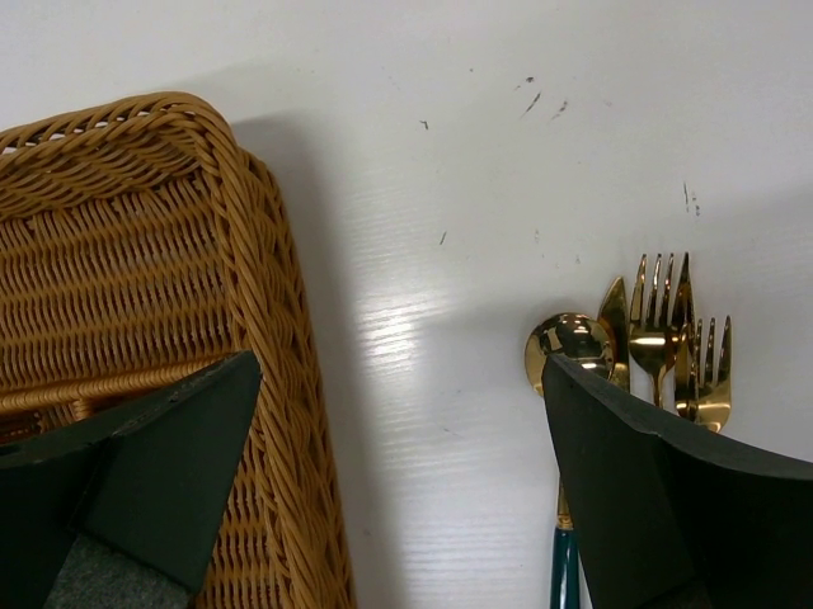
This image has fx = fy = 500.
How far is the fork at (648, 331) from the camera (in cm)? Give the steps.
Real span ≈ 2.1 cm
Opposite edges: (629, 331), (678, 331)
Span in the image = 678 - 629 = 49 px
Depth = focal length · real span / span in the image = 500 · 2.1 / 49 = 21.4 cm
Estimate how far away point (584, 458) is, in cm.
11.1
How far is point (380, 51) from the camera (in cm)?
26.2
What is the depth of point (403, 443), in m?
0.26
